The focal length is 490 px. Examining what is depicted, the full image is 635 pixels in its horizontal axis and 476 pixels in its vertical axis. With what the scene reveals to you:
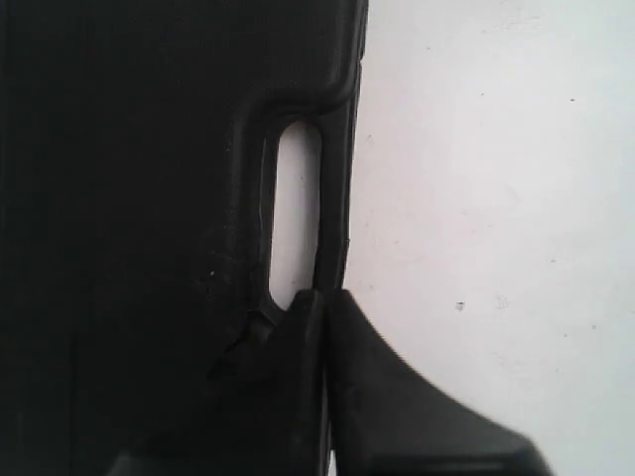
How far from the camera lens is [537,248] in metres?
0.248

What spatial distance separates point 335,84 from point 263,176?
4.9 centimetres

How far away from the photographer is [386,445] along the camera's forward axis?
5.4cm

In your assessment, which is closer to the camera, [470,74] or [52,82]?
[52,82]

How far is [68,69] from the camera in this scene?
0.688 feet

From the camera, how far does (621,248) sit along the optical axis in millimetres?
244

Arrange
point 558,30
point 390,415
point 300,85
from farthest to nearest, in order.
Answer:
point 558,30 > point 300,85 > point 390,415

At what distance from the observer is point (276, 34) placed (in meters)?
0.199

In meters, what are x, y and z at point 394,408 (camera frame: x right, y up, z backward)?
(0.010, -0.026, -0.066)

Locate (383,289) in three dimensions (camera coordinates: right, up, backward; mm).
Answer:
(35, -38, -258)

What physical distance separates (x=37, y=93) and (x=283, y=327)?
178mm

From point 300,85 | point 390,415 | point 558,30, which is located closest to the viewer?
point 390,415

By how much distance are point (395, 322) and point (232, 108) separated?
0.138 meters

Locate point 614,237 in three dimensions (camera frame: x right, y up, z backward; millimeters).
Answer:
(147, -10, -244)

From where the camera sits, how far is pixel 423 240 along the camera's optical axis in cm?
25.4

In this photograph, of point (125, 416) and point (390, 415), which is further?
point (125, 416)

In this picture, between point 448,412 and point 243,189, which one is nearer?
point 448,412

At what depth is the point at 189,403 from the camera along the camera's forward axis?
0.698ft

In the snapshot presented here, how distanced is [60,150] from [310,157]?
11.6 centimetres

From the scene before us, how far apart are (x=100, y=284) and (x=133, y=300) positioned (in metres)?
0.016

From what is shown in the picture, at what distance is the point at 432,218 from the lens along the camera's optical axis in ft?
0.828

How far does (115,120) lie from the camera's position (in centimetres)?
20.8
